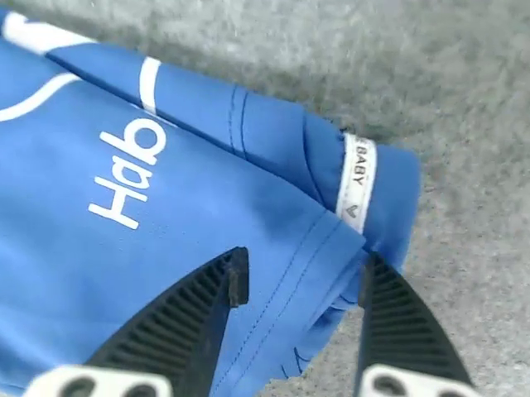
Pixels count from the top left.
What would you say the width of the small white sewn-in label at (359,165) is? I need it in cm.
1.2 cm
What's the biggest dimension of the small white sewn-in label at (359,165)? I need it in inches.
1.2 in
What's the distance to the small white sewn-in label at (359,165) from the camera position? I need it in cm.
12.7 cm
